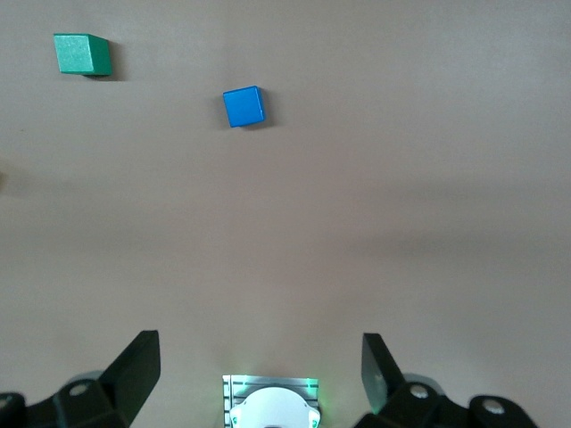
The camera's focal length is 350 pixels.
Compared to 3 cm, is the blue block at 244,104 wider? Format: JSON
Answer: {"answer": true}
